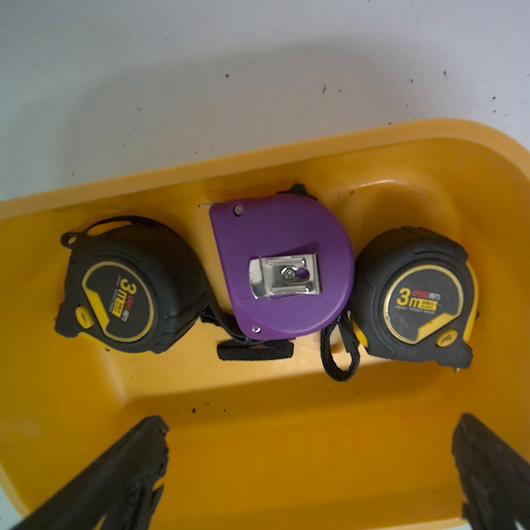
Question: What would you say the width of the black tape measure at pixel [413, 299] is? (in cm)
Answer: It measures about 5.9 cm.

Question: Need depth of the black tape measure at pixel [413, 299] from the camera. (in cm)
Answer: The depth is 14.0 cm.

